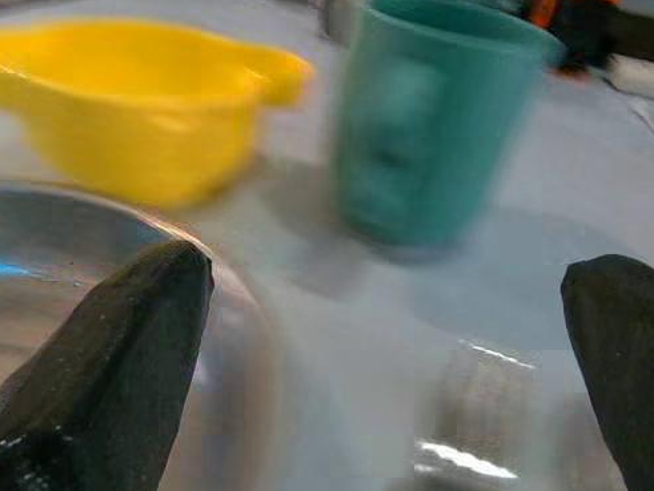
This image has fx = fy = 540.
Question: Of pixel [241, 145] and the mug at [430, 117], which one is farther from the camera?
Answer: Pixel [241, 145]

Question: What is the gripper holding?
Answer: Nothing that can be seen

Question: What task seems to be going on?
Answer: The gripper seems to be moving over a table of kitchenware, perhaps to pick something up.

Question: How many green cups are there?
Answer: One

